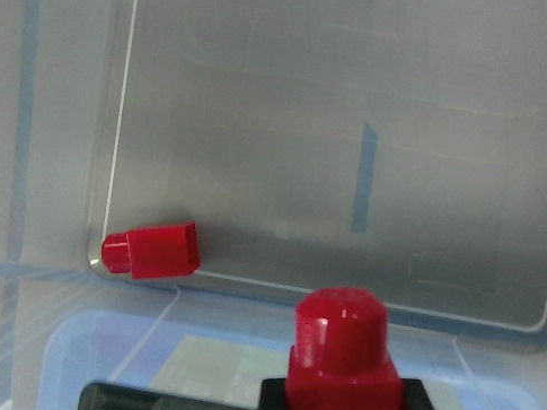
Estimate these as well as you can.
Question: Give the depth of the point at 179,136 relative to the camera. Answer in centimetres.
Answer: 35.8 cm from the camera.

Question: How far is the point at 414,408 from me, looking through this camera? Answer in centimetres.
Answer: It's 13.5 cm away.

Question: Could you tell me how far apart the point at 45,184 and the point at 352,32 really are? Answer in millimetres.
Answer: About 233 mm apart.

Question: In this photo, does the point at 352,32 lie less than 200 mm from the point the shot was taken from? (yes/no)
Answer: no

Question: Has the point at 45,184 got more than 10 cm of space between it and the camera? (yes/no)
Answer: yes

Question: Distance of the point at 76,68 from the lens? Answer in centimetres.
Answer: Roughly 36.3 cm.

